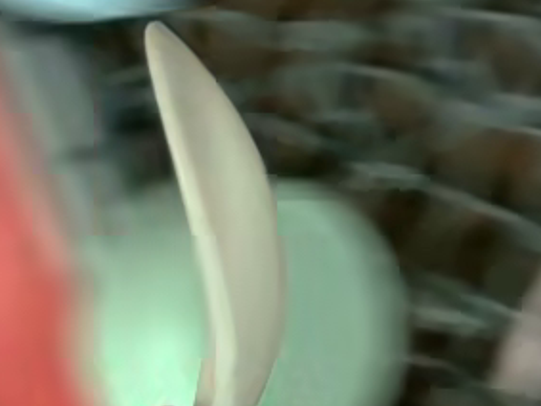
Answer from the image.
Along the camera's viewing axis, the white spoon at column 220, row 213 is 3.6 in out.
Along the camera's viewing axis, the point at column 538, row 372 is 11.5 in out.
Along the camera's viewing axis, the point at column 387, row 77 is 11.2 in out.
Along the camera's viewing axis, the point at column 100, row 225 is 8.7 in out.
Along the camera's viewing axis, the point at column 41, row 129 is 8.3 in out.
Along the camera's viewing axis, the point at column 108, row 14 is 8.2 in out.
